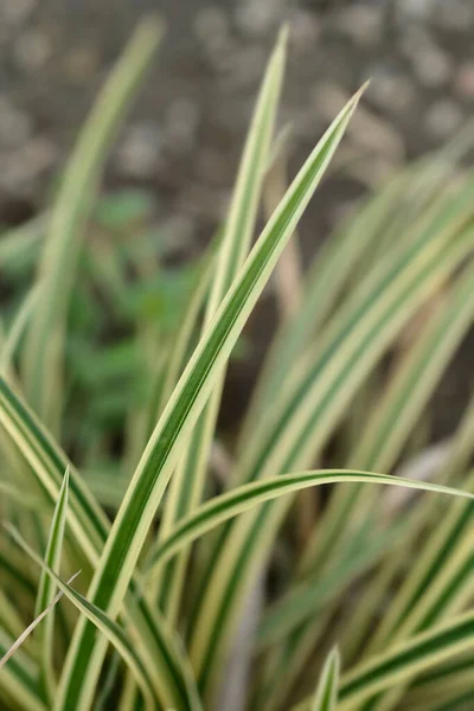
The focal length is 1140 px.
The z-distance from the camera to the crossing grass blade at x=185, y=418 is 27 cm.
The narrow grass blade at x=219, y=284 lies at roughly 33 cm from the camera.
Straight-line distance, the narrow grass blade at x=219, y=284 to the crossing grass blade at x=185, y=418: 7 cm.
